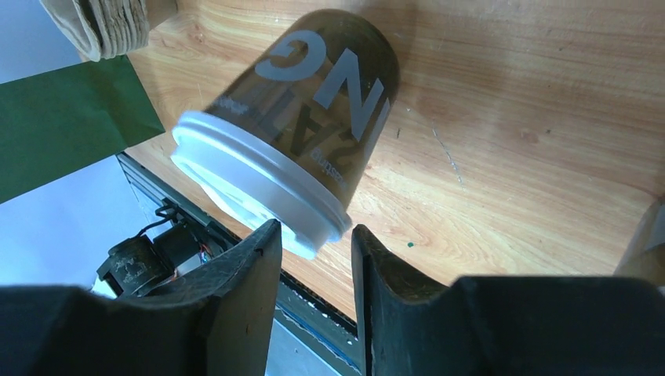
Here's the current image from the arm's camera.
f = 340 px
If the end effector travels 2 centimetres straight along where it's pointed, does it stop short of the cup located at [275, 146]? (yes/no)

no

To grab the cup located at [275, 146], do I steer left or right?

left

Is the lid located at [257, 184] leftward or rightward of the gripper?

left

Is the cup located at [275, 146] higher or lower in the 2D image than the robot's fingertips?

higher

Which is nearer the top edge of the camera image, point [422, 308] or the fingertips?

the fingertips

